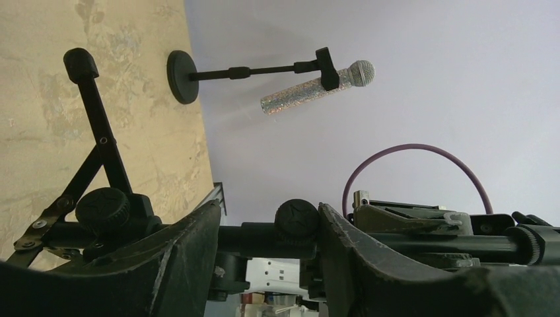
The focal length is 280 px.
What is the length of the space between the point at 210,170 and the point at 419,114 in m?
0.53

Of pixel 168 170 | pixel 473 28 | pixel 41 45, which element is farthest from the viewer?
pixel 473 28

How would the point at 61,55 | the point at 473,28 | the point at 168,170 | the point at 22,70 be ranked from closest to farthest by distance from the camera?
the point at 22,70, the point at 61,55, the point at 168,170, the point at 473,28

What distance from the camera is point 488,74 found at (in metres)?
0.62

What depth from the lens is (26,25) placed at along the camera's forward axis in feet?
0.96

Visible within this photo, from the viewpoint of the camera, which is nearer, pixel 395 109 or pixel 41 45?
pixel 41 45

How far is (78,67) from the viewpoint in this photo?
16.7 centimetres

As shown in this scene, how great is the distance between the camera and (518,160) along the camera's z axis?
666 mm

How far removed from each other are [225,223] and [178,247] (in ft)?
2.44

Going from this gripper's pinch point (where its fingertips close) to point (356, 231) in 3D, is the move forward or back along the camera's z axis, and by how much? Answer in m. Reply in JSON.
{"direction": "back", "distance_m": 0.046}

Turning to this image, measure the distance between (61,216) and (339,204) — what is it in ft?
2.16

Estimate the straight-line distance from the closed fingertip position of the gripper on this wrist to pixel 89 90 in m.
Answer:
0.13

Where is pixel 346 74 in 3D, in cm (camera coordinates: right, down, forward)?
(11.9, -16.5, 54.5)

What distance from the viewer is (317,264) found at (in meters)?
0.34

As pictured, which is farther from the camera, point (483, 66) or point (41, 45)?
point (483, 66)

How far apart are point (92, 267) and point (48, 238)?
109 millimetres

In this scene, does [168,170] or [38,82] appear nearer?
[38,82]

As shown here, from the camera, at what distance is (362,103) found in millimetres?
667

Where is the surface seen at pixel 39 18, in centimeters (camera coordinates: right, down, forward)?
(-26.7, -15.5, 30.7)

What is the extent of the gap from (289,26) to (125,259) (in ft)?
2.16

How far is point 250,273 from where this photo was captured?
0.48 metres

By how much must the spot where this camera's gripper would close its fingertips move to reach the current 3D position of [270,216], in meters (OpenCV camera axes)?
(-0.031, 0.128, 0.638)

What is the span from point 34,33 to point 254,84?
0.43m

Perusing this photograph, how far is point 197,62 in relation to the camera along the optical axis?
678 millimetres

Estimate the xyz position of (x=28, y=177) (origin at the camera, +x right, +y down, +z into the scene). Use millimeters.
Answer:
(-263, 17, 289)

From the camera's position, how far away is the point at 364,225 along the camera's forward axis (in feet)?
0.66

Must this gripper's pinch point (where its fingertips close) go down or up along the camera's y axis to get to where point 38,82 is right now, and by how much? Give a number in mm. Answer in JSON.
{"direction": "up", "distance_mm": 109}
